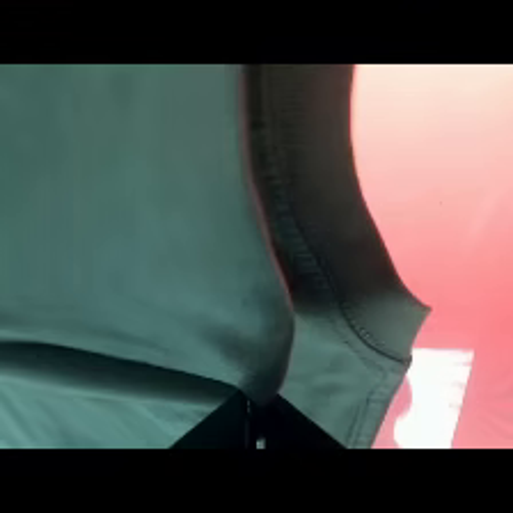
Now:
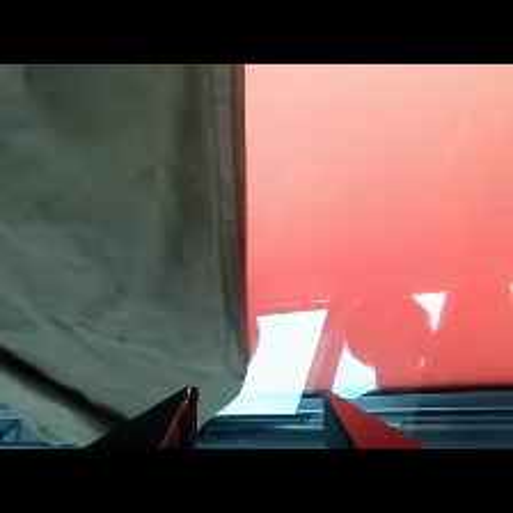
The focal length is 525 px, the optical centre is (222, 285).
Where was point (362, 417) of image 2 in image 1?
on the gripper
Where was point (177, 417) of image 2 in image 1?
on the gripper
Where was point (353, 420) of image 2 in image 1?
on the gripper
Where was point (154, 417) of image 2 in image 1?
on the gripper
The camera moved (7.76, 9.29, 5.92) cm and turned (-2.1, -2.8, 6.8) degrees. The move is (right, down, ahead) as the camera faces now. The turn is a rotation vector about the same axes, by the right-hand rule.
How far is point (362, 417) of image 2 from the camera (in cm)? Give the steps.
Match in image 1: it moves with the camera, so can't triangulate
Depth ≈ 16.1 cm
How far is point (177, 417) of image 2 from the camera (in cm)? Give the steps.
Match in image 1: it moves with the camera, so can't triangulate
Depth ≈ 16.7 cm
